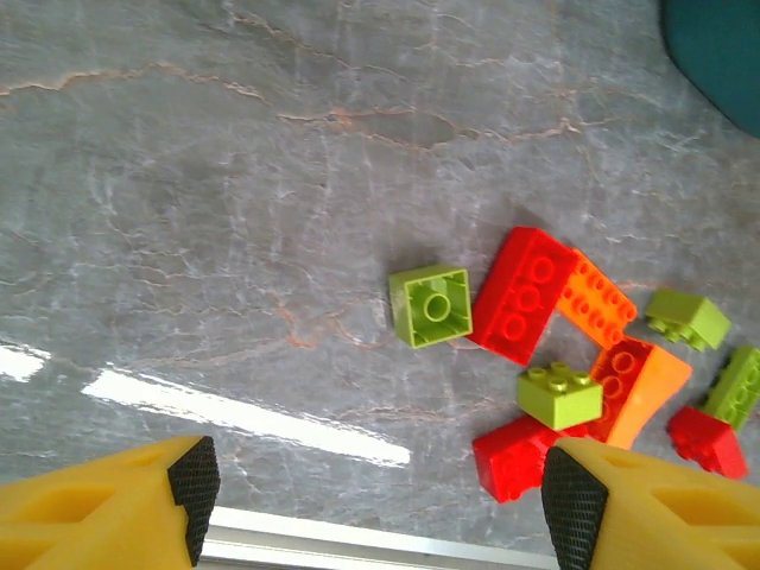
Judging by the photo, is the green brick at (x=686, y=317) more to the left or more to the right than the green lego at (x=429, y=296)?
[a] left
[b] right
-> b
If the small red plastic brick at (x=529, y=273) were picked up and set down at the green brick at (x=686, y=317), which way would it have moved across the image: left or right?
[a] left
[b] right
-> b
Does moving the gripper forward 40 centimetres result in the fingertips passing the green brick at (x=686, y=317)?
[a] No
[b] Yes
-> b
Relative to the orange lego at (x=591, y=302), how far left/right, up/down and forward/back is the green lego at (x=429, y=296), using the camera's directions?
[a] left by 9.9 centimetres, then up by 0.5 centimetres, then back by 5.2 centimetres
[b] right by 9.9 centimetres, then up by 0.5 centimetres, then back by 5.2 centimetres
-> a
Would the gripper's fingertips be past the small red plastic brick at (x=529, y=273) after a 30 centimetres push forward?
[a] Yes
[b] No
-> a
